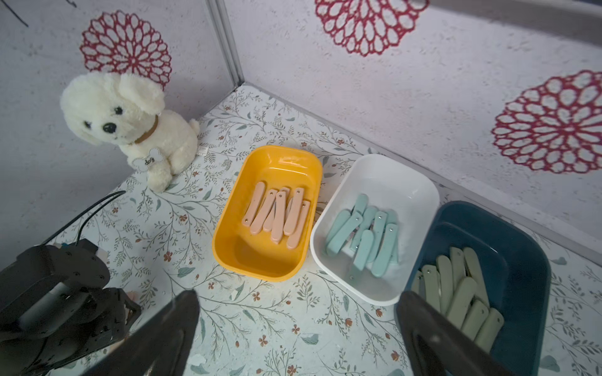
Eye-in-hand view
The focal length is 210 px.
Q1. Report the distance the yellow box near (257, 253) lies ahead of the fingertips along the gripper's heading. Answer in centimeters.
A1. Roughly 24.8 centimeters ahead of the tips.

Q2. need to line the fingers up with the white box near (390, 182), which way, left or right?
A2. Should be right.

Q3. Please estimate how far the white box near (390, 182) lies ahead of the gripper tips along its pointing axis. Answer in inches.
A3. 13.8 inches along the approach axis.

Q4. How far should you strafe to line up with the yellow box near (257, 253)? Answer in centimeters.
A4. 8.3 centimeters left, more or less.

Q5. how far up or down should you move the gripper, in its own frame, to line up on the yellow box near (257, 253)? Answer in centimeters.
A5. It's 21.0 centimeters down in the gripper's frame.

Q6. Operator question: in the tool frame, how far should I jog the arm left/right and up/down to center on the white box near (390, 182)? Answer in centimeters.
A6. It's 19.8 centimeters right and 11.4 centimeters down in the gripper's frame.

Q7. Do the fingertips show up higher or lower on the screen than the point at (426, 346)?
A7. In the picture, the fingertips appear higher than the point at (426, 346).

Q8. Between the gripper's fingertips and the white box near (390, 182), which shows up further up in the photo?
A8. The white box near (390, 182) is further up in the photo.

